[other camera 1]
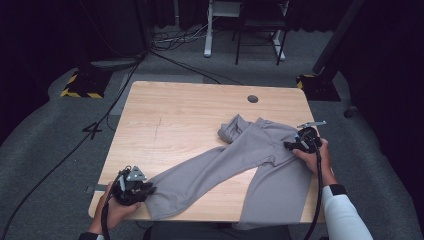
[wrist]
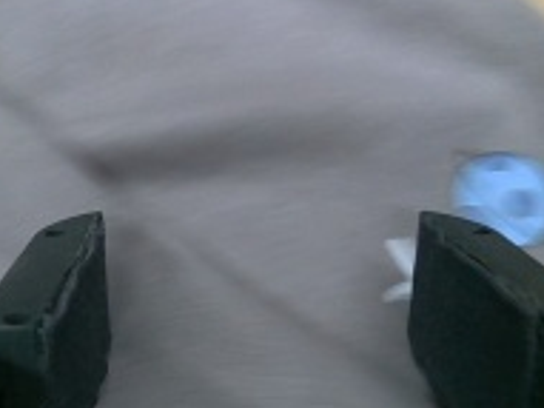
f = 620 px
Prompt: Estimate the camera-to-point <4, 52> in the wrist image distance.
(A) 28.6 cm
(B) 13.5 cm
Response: B

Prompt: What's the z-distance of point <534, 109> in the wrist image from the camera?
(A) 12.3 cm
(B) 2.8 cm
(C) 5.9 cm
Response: A

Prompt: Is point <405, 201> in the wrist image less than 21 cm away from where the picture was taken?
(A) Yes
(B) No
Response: A

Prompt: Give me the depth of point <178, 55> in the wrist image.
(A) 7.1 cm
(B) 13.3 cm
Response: B

